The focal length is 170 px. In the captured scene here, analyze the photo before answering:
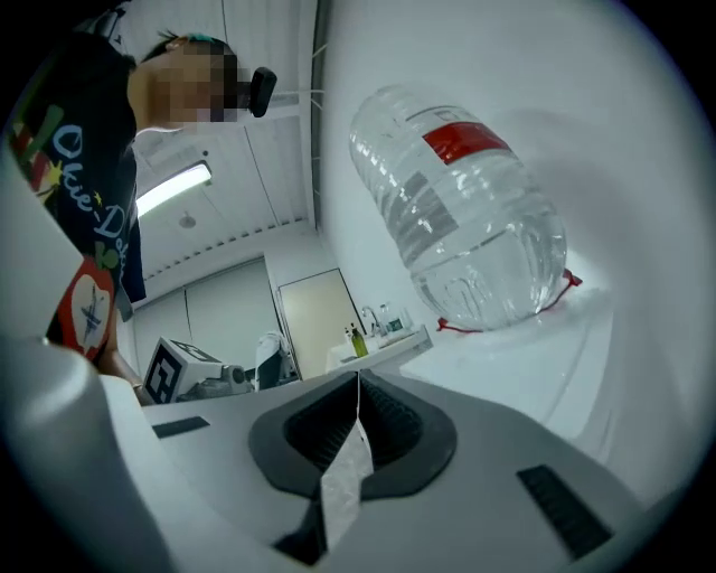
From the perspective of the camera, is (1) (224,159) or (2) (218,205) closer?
(1) (224,159)

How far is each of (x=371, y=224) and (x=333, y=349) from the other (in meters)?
1.19

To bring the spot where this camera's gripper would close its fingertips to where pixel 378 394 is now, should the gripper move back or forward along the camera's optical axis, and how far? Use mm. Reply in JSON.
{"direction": "back", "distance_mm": 28}

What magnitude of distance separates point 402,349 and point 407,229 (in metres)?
0.65

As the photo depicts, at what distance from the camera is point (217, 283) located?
2328 mm

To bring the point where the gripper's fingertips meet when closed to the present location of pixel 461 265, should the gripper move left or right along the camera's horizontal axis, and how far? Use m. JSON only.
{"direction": "right", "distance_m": 0.128}

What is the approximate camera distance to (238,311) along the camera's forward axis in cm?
225.3

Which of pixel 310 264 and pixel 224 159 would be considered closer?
pixel 224 159

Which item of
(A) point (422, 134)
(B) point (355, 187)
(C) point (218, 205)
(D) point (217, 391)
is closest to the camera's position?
(D) point (217, 391)

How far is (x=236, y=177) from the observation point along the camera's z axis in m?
1.50

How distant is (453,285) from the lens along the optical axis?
0.664ft

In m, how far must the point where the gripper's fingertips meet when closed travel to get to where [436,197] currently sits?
0.20

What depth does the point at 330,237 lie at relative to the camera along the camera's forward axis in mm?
2327

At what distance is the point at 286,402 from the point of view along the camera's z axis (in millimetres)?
64

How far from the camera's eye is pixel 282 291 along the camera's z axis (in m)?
2.13

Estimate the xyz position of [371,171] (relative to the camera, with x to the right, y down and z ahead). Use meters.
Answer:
(0.022, -0.199, 0.265)

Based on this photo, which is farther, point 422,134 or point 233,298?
point 233,298

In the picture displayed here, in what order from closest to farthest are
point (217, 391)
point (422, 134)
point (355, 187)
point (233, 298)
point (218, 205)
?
point (217, 391)
point (422, 134)
point (355, 187)
point (218, 205)
point (233, 298)

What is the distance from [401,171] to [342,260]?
74.14 inches

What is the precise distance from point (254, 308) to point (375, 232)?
7.291ft

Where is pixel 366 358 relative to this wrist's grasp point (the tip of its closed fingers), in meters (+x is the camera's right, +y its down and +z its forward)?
(0.037, 0.267, 0.594)

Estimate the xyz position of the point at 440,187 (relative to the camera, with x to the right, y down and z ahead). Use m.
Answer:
(0.096, -0.116, 0.173)

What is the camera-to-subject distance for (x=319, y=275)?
2303 millimetres

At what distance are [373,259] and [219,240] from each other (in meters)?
2.65

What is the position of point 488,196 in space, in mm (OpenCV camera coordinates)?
(139, -96, 145)

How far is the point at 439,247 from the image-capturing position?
0.650 ft

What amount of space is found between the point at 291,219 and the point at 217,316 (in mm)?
1963
